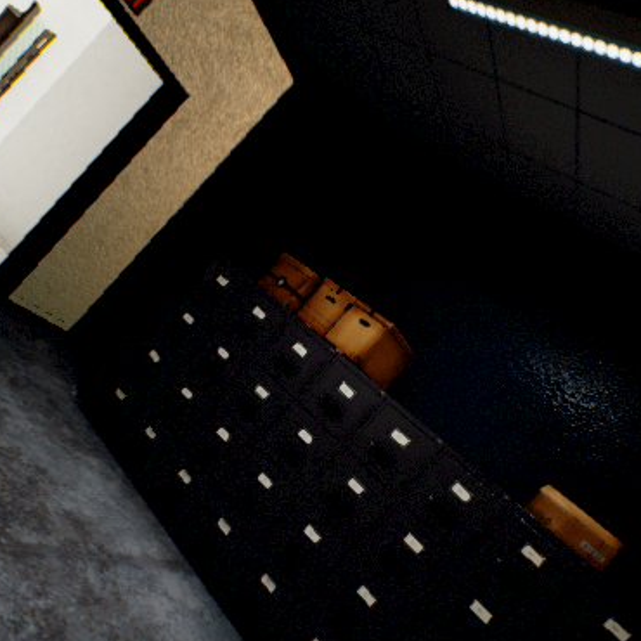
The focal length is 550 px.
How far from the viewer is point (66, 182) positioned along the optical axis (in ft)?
19.8

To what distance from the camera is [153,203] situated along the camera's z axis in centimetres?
495

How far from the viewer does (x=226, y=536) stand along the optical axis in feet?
8.96

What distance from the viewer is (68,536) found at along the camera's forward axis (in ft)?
7.19

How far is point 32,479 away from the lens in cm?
238

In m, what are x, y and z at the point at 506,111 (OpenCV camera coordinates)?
(1.04, -1.11, 3.24)

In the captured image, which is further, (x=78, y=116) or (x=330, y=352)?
(x=78, y=116)

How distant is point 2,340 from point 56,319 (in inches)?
50.0

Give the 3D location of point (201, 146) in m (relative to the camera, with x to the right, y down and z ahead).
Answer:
(-0.98, -1.40, 4.98)

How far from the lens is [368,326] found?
3.33 metres

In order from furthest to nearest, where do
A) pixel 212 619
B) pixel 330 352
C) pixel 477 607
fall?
pixel 330 352, pixel 212 619, pixel 477 607

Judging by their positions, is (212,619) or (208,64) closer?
(212,619)

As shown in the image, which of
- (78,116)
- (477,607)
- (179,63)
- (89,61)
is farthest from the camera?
(89,61)

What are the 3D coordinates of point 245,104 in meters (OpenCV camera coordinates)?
(-0.62, -1.76, 5.06)

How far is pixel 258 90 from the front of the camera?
5080 mm

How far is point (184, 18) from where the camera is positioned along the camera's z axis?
14.5ft

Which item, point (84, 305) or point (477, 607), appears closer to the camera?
point (477, 607)

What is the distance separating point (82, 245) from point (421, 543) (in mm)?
3701

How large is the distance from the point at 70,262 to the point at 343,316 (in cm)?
270

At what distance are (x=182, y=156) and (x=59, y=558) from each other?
3646mm

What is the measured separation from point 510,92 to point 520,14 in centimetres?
64

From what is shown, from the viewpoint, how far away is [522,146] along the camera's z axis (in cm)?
336

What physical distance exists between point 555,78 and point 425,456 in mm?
1874
